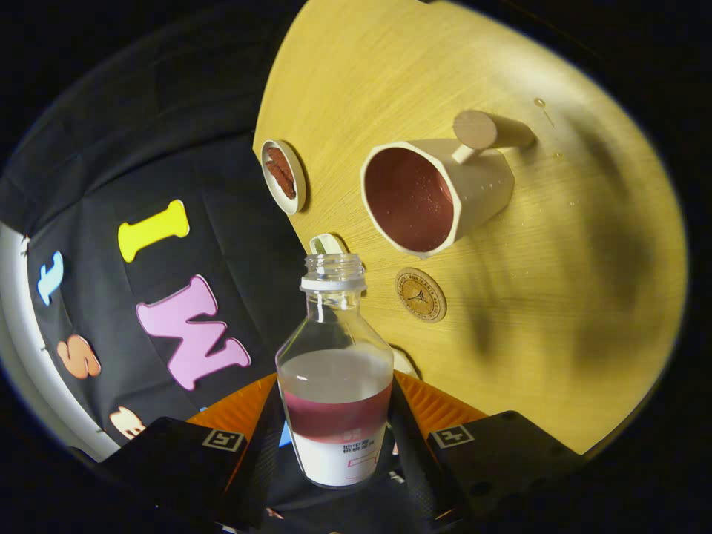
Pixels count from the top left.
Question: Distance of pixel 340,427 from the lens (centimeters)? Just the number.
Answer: 9.3

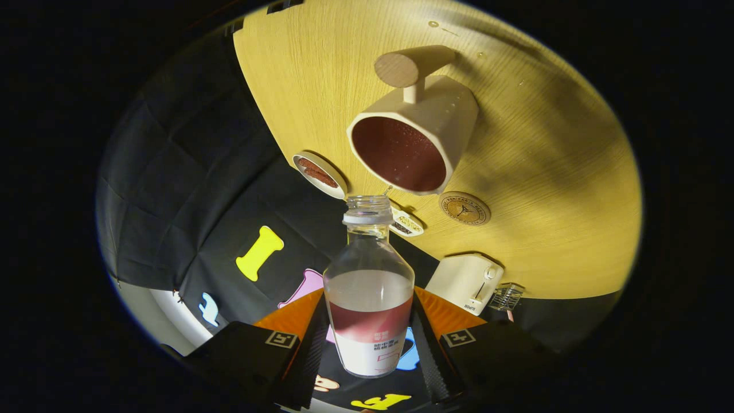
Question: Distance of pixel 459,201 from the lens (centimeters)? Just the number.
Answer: 27.9

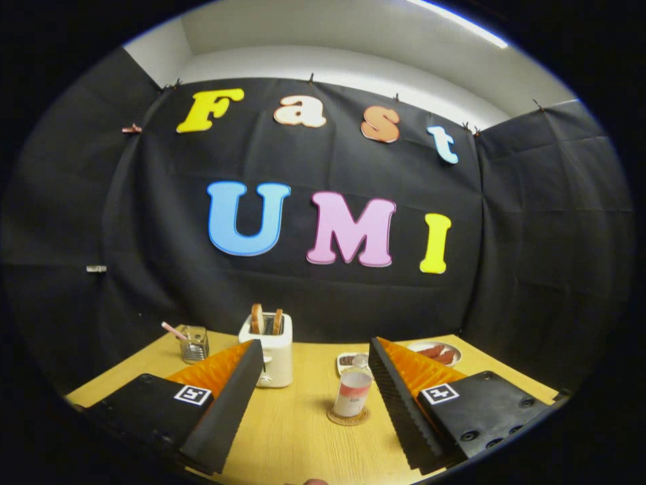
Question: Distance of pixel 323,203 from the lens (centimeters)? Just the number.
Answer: 79.0

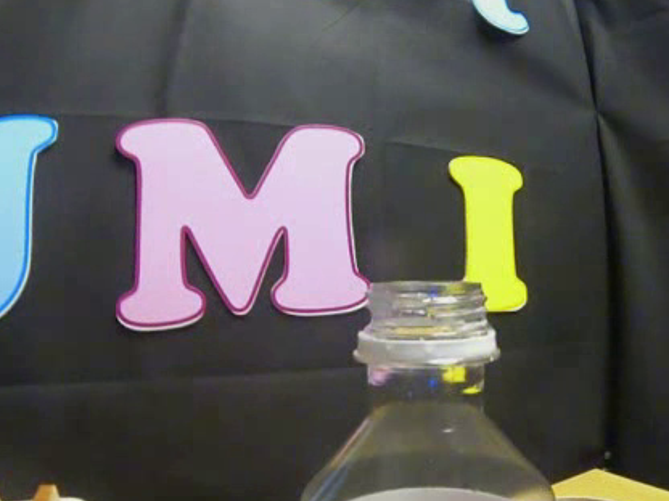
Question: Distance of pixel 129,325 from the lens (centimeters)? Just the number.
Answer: 57.2

